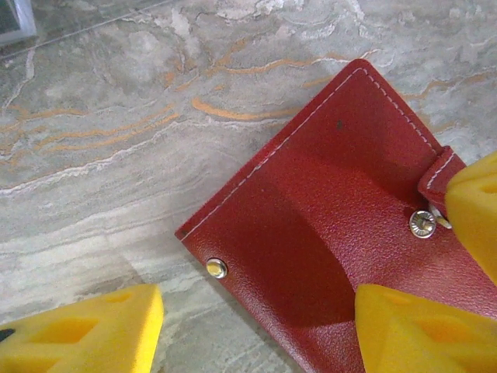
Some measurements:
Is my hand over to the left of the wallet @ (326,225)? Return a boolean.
True
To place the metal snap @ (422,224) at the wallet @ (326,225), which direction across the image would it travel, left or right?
left
